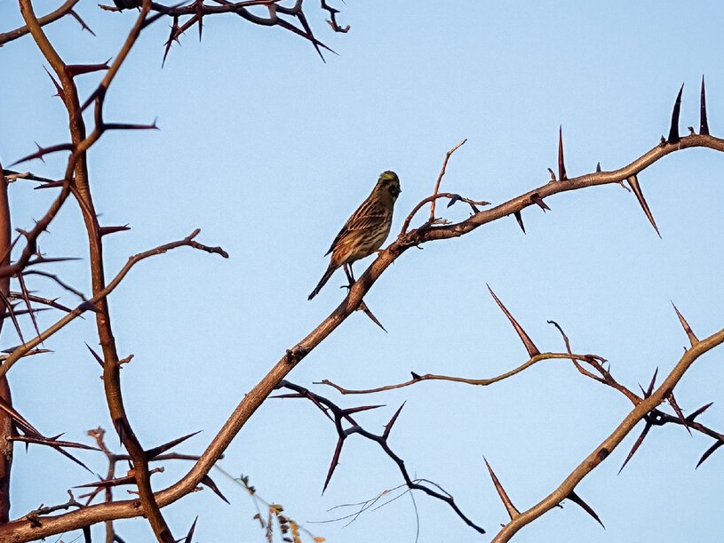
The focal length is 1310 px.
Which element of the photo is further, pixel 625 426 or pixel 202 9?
pixel 202 9

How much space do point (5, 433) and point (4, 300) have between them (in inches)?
40.6

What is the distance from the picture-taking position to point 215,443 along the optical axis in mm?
3935

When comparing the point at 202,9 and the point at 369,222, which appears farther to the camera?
the point at 369,222

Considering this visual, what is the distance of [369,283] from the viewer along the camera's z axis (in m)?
4.52

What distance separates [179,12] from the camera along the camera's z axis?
376 cm

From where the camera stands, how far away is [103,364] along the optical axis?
311cm

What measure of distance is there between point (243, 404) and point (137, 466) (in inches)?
25.6

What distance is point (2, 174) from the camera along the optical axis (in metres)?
4.93

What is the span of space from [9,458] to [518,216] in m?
1.98

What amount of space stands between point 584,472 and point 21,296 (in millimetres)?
1842

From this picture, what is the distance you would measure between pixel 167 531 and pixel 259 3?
1.93m

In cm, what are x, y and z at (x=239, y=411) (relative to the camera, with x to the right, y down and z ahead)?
(-37, 43, 398)

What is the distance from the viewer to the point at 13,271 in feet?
10.2

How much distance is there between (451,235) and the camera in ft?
13.6

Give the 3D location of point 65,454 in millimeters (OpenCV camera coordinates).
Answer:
(-906, 559, 3996)

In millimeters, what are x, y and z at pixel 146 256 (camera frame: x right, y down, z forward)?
(-534, -37, 3239)

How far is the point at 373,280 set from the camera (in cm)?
450

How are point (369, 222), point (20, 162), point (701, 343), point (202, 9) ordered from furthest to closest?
point (369, 222)
point (202, 9)
point (701, 343)
point (20, 162)

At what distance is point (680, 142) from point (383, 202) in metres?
5.79

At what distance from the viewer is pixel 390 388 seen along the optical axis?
4.03m

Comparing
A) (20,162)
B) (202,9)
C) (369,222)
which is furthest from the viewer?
(369,222)

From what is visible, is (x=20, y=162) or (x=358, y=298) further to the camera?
(x=358, y=298)
